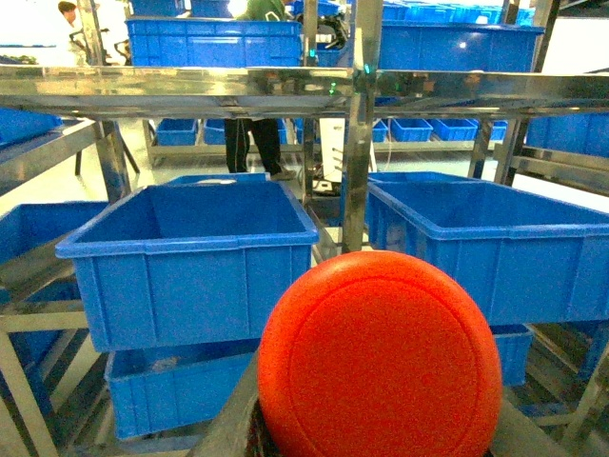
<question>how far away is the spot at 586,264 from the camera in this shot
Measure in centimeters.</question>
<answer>62</answer>
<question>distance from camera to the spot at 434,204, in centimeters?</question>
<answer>104</answer>
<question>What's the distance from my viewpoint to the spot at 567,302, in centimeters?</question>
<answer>64</answer>
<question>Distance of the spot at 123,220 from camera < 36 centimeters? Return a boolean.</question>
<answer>false</answer>
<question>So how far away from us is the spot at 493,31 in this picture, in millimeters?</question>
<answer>975</answer>
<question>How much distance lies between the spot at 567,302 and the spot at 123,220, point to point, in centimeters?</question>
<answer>82</answer>
